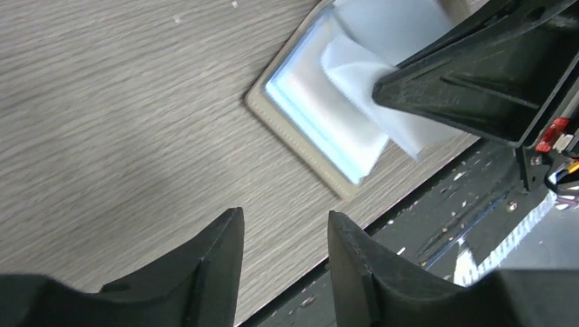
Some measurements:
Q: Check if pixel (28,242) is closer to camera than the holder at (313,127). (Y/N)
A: Y
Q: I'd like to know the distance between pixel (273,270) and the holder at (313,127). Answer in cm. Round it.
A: Approximately 9 cm
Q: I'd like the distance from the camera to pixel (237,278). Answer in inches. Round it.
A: Approximately 5 in
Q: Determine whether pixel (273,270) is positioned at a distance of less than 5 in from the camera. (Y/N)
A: N
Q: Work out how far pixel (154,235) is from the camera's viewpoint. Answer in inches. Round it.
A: Approximately 8 in
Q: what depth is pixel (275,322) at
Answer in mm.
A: Approximately 243 mm
